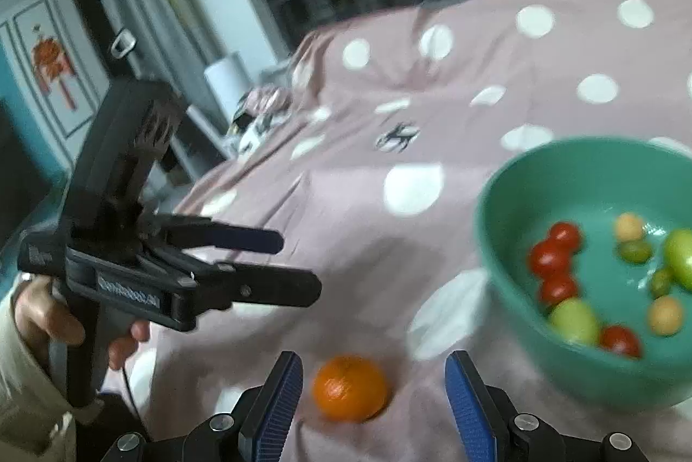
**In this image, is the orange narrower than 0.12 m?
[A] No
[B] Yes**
B

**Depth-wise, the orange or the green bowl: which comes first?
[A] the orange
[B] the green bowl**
B

